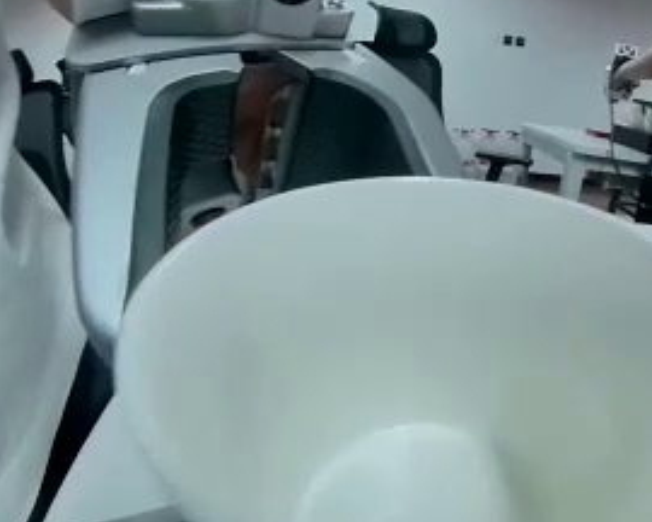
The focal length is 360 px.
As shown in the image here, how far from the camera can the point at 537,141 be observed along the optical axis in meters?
1.266

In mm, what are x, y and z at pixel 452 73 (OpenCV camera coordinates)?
(1082, -1763, 3109)

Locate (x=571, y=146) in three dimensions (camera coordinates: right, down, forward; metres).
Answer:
(0.739, -0.391, 0.968)

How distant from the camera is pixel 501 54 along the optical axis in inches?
115.55

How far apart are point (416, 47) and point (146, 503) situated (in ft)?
4.996

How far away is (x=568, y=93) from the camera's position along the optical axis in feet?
9.424

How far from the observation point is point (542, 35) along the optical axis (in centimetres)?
276.5

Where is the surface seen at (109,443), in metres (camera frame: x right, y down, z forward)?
(-0.101, 0.077, 0.146)

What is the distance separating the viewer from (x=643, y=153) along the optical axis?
93.3 centimetres

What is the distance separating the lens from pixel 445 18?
9.691ft

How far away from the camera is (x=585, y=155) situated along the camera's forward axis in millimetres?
931

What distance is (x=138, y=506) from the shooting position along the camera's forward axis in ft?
0.385

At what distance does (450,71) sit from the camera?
3108 mm
